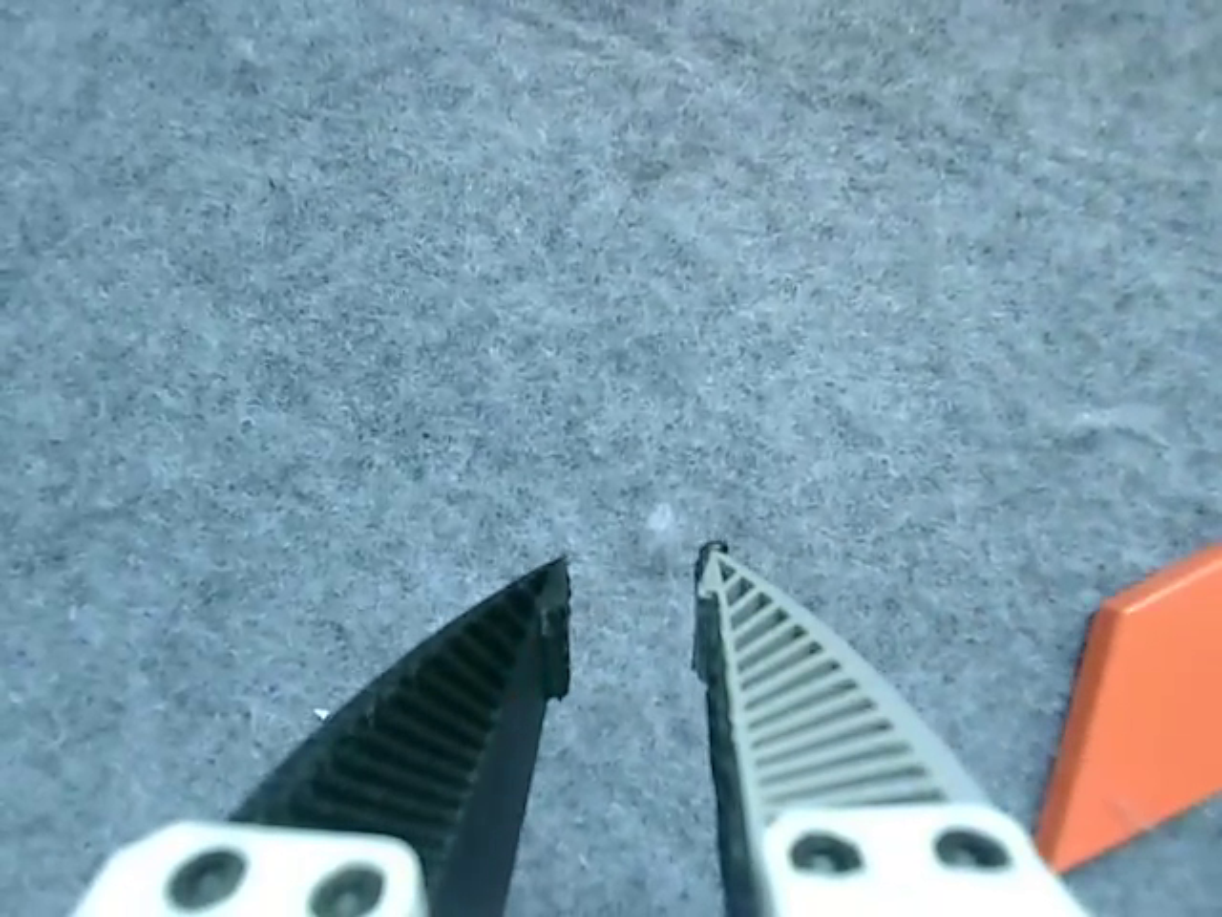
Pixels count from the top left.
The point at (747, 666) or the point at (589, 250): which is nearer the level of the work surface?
Of the point at (747, 666) and the point at (589, 250), the point at (589, 250) is lower.
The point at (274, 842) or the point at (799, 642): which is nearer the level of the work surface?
The one that's lower is the point at (799, 642).
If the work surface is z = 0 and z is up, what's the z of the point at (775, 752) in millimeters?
Relative to the work surface, the height of the point at (775, 752) is 73mm.
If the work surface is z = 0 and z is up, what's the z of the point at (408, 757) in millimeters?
Relative to the work surface, the height of the point at (408, 757) is 74mm.
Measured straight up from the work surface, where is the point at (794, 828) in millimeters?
Measured up from the work surface, the point at (794, 828) is at 86mm.
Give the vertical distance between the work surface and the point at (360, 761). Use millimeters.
The point at (360, 761) is 76mm above the work surface.
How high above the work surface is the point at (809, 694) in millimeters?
The point at (809, 694) is 66mm above the work surface.
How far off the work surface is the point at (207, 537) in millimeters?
Relative to the work surface, the height of the point at (207, 537) is 0mm.
